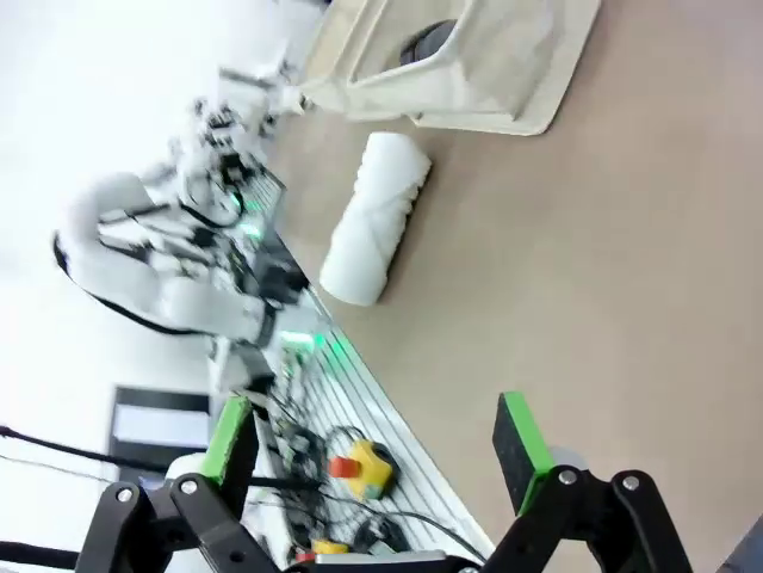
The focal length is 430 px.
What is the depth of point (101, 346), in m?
3.352
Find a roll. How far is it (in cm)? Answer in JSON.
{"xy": [394, 170], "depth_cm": 48.9}
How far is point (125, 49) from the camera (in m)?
3.653
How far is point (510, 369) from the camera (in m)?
0.349
